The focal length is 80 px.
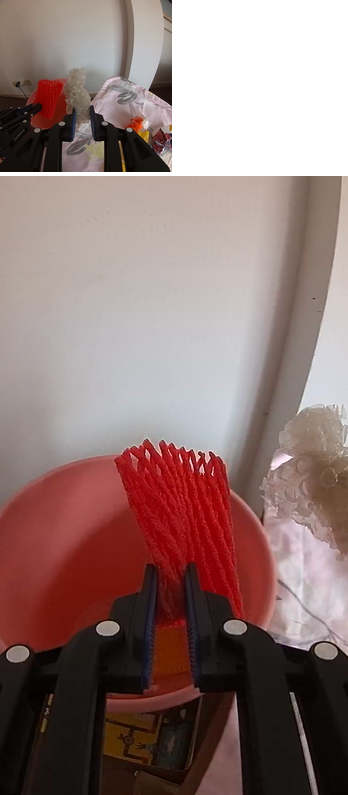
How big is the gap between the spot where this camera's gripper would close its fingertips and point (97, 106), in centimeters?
13.0

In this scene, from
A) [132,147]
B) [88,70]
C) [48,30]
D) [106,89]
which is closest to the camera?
[132,147]

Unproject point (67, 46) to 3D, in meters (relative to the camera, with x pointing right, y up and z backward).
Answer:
(-0.135, 0.288, -0.538)

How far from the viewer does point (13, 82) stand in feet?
2.67

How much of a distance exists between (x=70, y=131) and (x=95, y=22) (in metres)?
0.57

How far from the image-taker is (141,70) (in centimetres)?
49.7

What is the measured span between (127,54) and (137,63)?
0.10 metres

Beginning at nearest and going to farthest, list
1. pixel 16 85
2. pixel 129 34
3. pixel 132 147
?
1. pixel 132 147
2. pixel 129 34
3. pixel 16 85

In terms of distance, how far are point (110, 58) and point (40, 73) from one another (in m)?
0.65

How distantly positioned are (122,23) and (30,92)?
1.26 meters

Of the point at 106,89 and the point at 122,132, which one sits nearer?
the point at 122,132

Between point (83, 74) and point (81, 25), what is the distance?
47.1 centimetres

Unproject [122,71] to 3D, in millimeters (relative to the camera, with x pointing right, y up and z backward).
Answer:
(321, 122, -650)

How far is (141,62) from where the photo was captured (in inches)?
17.89

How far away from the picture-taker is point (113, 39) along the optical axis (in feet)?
1.58

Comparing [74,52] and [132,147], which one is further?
[74,52]

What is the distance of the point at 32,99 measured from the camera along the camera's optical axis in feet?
0.91

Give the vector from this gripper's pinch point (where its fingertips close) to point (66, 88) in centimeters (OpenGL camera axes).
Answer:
(-2.8, 3.5, -0.5)

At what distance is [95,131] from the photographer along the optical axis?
0.07 metres

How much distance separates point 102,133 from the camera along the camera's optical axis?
68mm

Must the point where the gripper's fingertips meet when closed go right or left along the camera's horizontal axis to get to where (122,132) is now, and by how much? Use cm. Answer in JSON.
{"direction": "right", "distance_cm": 4.3}

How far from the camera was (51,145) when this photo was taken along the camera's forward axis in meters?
0.05

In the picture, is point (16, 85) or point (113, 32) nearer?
point (113, 32)

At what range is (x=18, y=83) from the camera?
76.3 centimetres

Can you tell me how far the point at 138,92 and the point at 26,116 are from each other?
0.34 meters

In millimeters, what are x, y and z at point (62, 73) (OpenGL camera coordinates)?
(-214, 115, -701)

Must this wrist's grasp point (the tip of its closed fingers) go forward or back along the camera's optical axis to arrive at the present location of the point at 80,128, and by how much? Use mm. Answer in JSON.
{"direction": "forward", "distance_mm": 71}
